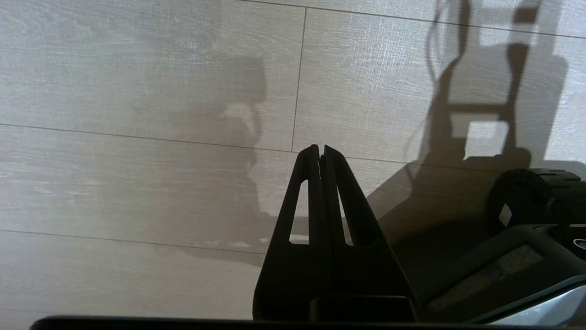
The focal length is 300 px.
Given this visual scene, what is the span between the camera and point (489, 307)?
26.0 centimetres

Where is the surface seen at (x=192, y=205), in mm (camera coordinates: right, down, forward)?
(-168, 62, 487)

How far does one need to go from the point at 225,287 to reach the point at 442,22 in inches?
21.60

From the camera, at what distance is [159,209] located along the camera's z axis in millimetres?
493

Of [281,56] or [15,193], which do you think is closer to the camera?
[281,56]

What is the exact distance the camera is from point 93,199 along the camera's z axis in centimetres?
48.8

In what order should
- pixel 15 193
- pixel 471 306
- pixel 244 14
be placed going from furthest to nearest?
pixel 15 193
pixel 244 14
pixel 471 306

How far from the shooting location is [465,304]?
0.280 metres

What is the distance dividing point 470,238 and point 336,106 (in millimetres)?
296

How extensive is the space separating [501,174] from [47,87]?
685 mm

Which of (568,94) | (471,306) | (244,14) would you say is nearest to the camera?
(471,306)

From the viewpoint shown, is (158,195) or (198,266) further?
(198,266)

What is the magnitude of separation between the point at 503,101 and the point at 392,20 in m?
0.198

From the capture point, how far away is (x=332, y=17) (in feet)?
1.227

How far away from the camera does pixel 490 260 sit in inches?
11.50

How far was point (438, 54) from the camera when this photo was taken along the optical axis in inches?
15.32

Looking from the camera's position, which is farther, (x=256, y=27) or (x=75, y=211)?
(x=75, y=211)

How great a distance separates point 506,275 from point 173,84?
17.49 inches

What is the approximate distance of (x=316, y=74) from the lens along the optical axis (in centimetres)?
40.3

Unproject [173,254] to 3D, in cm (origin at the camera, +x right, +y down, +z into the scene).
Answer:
(-21.6, 15.6, 52.8)

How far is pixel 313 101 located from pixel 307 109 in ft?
0.045

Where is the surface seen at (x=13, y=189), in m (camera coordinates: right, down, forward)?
(-0.463, 0.037, 0.483)

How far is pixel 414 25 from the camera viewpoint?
376mm
